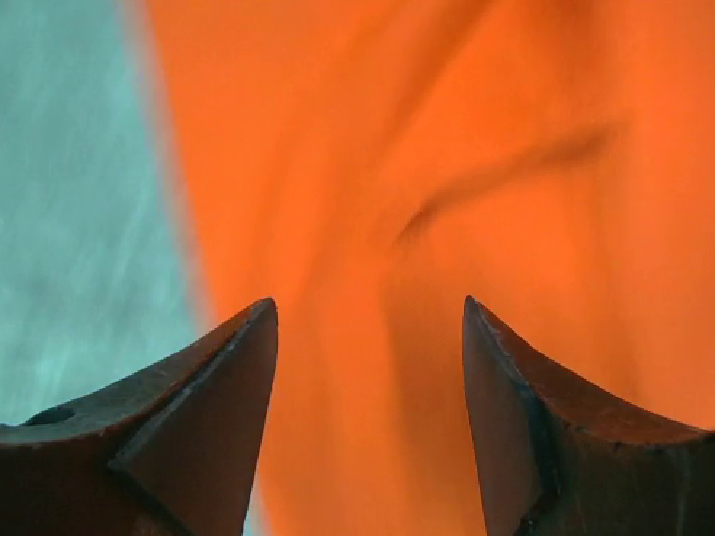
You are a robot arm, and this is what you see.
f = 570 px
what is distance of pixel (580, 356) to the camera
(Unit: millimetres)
About 214 mm.

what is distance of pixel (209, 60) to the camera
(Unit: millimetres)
About 211 mm.

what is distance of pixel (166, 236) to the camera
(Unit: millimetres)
About 230 mm.

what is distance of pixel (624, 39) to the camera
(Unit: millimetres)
About 184 mm.

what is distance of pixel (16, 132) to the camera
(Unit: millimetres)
About 230 mm.

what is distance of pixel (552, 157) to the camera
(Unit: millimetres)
About 198 mm.

